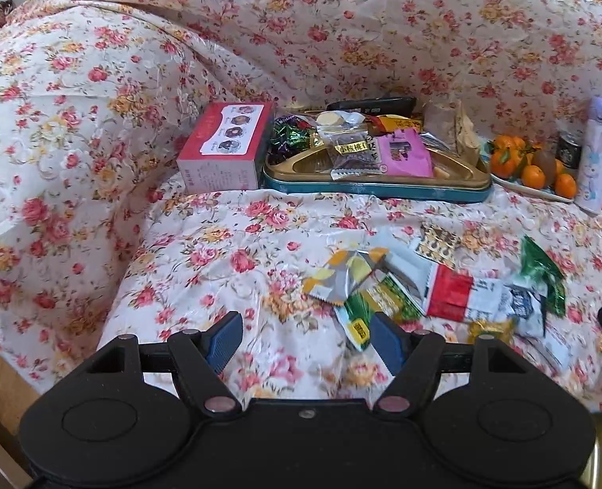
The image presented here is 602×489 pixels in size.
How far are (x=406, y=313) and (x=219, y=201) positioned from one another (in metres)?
0.245

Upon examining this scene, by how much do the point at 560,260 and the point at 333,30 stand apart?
0.420 m

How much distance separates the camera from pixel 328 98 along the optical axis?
0.446m

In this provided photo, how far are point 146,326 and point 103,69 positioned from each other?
291 millimetres

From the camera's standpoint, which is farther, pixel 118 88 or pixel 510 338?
pixel 118 88

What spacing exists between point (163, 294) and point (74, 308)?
112 mm

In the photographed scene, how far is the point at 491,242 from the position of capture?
0.285 m

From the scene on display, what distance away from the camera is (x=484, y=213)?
1.022ft

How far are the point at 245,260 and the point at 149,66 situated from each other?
0.276 metres

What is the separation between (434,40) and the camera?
30.6 cm

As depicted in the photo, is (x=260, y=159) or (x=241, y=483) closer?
(x=241, y=483)

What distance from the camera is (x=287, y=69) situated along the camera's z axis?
41.6cm

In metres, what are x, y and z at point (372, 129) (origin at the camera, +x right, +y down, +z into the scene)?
(0.094, -0.151, 0.360)

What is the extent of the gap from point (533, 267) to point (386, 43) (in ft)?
1.112

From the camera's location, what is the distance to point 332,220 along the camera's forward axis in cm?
32.1

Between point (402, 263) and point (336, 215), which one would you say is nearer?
point (402, 263)

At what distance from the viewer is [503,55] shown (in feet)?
0.935

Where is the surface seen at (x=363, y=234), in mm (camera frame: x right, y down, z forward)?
(64, -10, 297)

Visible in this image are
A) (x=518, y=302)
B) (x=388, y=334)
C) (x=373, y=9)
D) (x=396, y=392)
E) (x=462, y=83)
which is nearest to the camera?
(x=396, y=392)

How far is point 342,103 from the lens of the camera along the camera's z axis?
40.3 centimetres

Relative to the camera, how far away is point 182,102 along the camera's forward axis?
0.352 m

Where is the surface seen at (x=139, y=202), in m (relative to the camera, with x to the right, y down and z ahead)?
(-0.214, -0.056, 0.348)

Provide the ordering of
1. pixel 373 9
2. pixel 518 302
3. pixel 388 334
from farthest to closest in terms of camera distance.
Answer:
pixel 373 9 > pixel 518 302 > pixel 388 334
